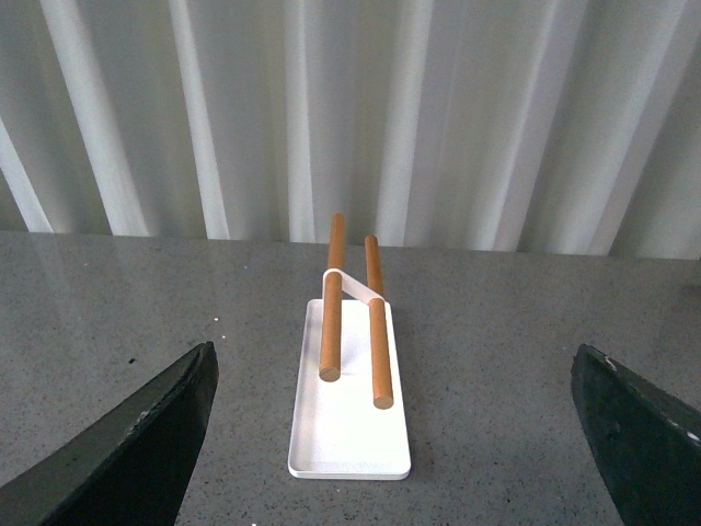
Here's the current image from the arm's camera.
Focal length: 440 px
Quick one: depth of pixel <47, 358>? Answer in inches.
18.9 in
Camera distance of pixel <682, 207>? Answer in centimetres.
69.6 cm
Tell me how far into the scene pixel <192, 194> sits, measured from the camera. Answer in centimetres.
73.3 cm
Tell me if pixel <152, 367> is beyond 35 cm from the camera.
Yes
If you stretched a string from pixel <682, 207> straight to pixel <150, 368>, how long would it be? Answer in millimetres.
812 mm
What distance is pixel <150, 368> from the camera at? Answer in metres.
0.472 m
